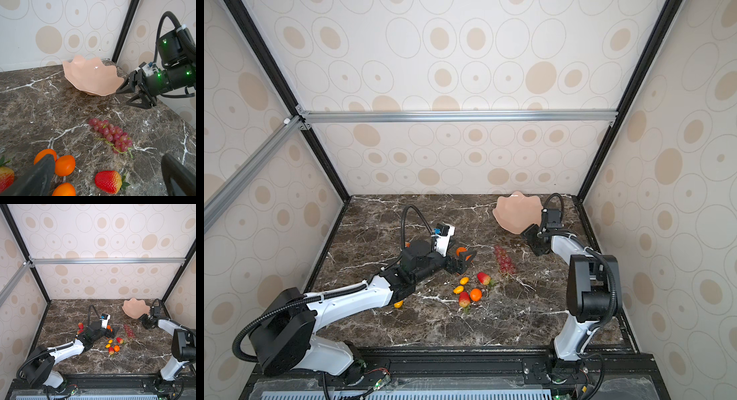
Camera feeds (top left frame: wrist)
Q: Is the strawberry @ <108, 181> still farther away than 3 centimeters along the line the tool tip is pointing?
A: yes
